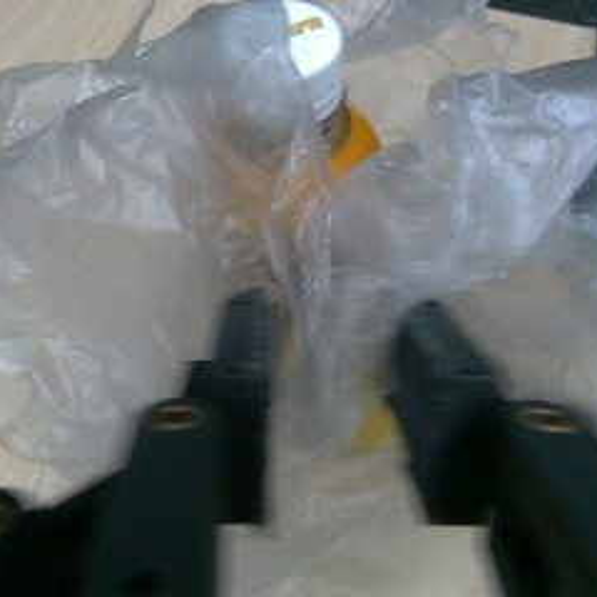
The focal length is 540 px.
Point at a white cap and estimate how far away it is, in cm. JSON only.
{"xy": [314, 31], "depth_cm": 11.2}
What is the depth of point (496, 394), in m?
0.071
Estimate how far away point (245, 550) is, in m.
0.226
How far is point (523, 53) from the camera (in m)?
0.358
